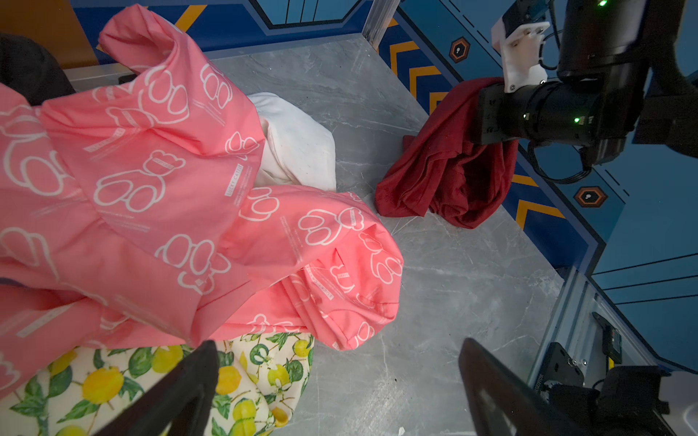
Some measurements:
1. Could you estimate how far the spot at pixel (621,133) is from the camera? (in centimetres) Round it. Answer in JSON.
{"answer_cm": 21}
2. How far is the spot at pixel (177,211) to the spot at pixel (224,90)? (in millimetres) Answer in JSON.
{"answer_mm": 145}
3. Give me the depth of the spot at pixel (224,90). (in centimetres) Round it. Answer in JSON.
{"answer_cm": 26}
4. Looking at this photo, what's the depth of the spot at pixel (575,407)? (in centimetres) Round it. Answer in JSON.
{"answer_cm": 33}
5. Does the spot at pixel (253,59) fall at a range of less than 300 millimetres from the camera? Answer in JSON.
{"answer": false}
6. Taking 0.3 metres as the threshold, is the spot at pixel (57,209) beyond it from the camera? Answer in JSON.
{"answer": false}
